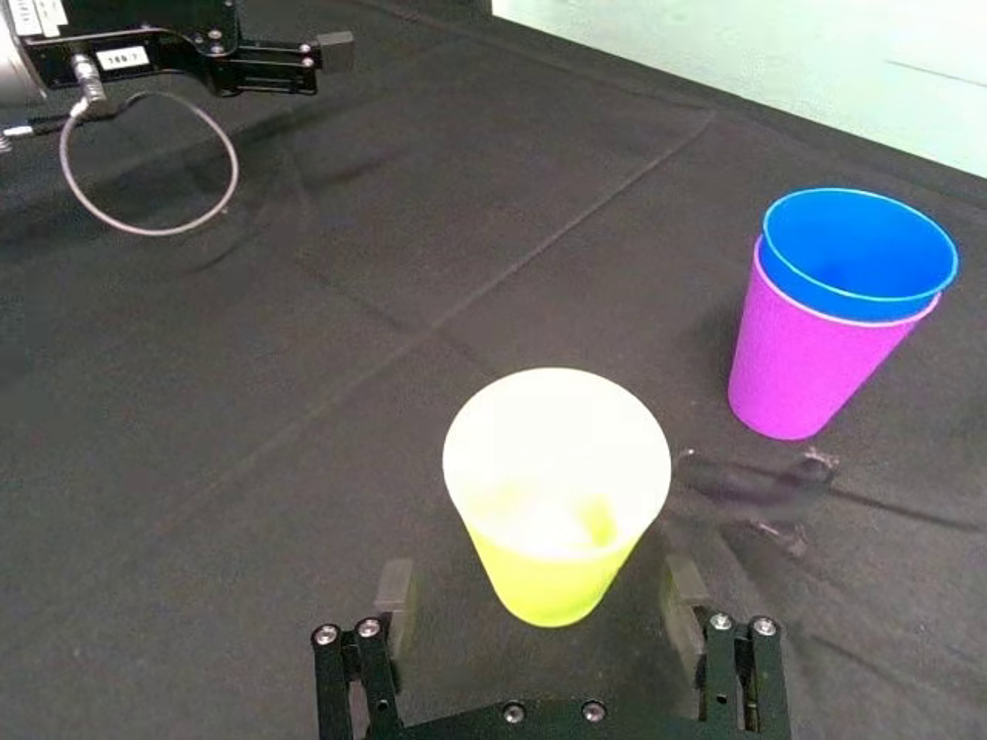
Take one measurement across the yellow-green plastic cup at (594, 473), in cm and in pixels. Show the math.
Actual size: about 6.1 cm
Edge pixels: (469, 532), (664, 441)
Size in pixels = sqrt((664 - 469)^2 + (532 - 441)^2) = 215 px
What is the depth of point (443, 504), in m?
0.26
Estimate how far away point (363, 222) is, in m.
0.39
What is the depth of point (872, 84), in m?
0.64
